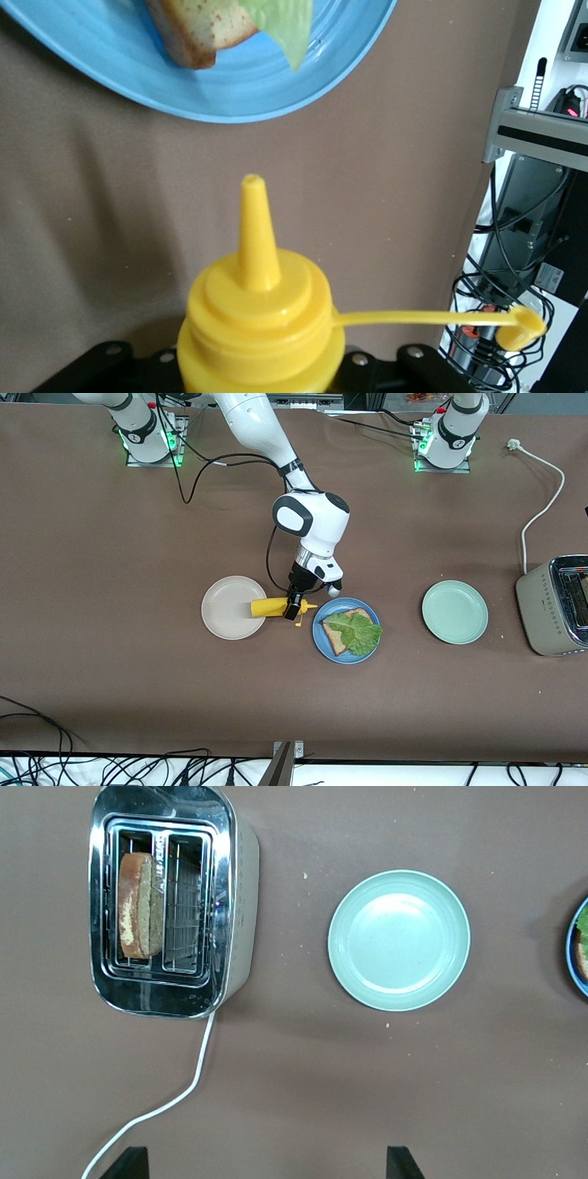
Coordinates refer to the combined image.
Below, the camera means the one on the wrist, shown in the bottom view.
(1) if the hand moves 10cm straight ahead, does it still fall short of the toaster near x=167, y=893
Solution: yep
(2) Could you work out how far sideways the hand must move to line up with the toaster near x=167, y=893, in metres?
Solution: Close to 0.124m left.
